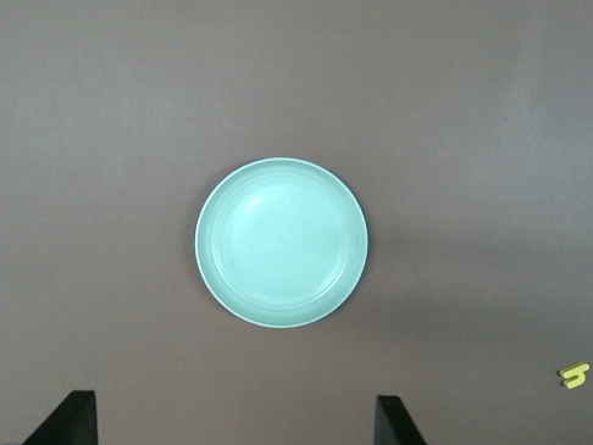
Quick one: depth of pixel 105,149?
21.7 in

What distance is pixel 567,32 from the camera at?
22.3 in

How far does pixel 524,360 lie from the point of view of this shot?
23.8 in

Is pixel 332,33 less than 10 in from the camera?
no

